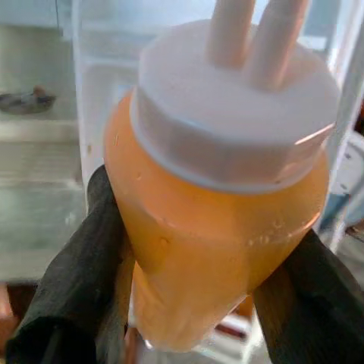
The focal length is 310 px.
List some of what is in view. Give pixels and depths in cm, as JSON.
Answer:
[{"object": "orange sauce bottle", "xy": [219, 227], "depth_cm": 5.7}]

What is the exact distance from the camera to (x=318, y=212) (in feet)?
0.207

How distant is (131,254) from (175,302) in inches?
0.86

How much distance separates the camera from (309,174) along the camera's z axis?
0.066m

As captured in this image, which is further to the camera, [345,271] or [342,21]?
[342,21]

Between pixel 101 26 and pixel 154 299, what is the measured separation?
0.406 meters

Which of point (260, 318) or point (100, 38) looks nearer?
point (260, 318)

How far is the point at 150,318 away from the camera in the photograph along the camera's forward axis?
10.3cm

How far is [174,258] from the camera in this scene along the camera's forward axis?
0.207ft

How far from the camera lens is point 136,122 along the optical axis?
0.060 meters

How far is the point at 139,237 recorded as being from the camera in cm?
6.5

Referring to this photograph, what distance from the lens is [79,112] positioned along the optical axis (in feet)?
1.466

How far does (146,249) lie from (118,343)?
2.0 centimetres

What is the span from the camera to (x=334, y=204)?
2.175 feet

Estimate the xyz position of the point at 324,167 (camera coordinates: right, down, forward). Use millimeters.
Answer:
(31, -3, 68)

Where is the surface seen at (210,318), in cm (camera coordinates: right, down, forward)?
(0.8, 4.1, 9.1)

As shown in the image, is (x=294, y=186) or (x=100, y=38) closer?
(x=294, y=186)

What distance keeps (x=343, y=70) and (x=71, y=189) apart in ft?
2.113
